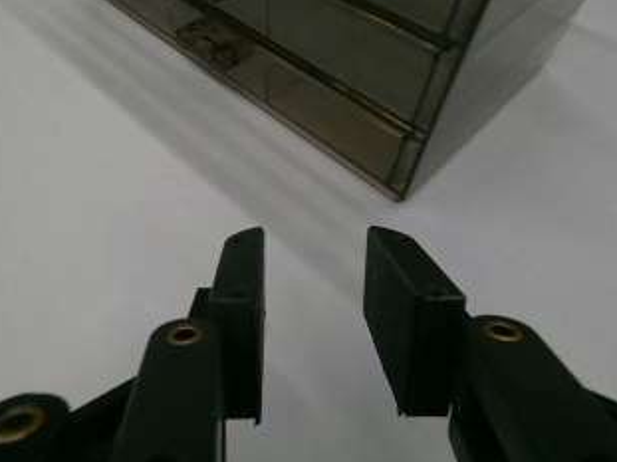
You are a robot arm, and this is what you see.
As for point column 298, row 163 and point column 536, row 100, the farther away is point column 536, row 100.
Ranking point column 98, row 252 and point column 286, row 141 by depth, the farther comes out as point column 286, row 141.
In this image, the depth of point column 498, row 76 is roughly 17.6 cm.
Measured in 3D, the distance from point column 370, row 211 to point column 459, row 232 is 3.7 cm.
